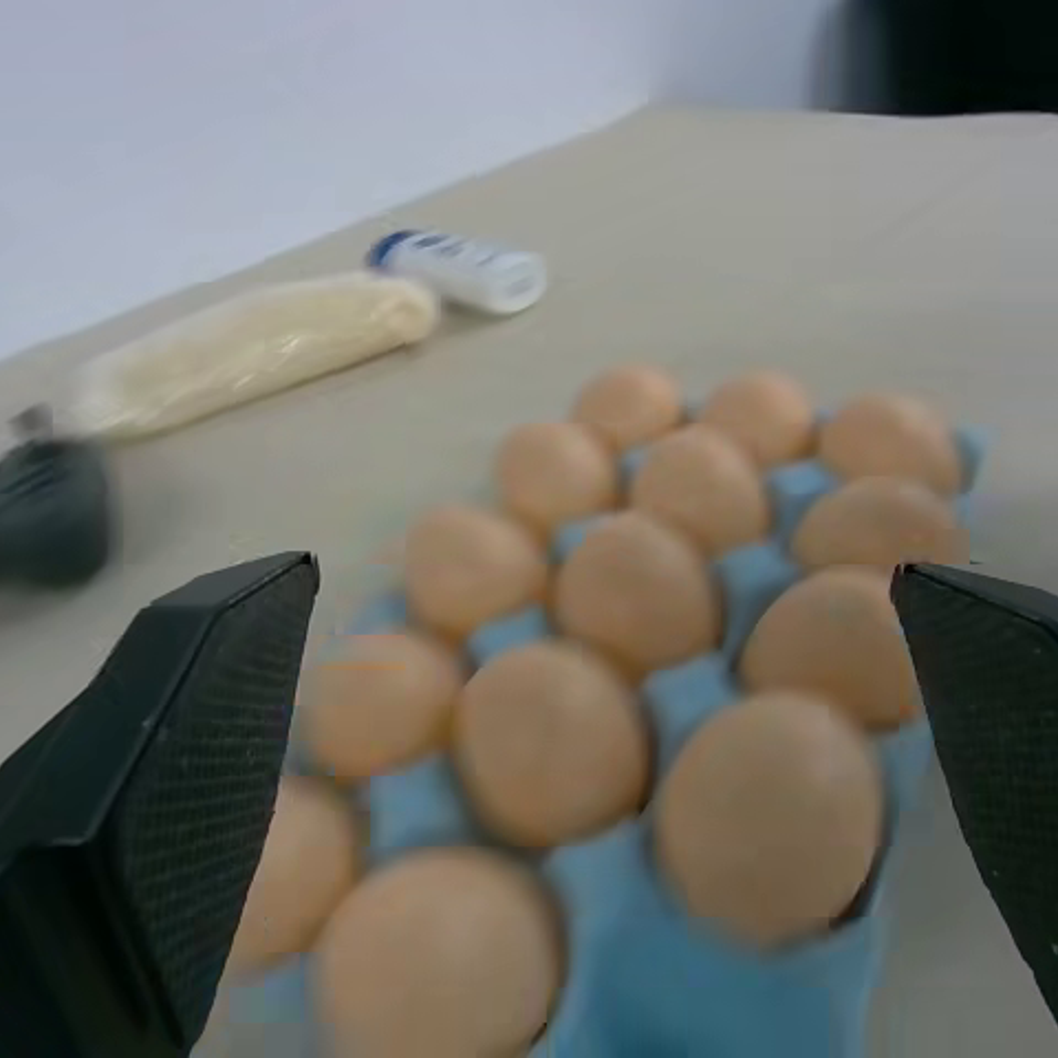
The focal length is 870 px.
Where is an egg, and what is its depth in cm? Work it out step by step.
Pixel: (770, 825)
Endpoints: (710, 921), (838, 712)
Size in pixels = sqrt((838 - 710)^2 + (921 - 712)^2) = 245 px
Physical size: about 4.6 cm
Depth = focal length * physical size / size in pixels = 870 * 4.6 / 245 = 16.3 cm
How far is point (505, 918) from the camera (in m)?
0.152
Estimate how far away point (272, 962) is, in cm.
15.9
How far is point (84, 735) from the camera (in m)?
0.063
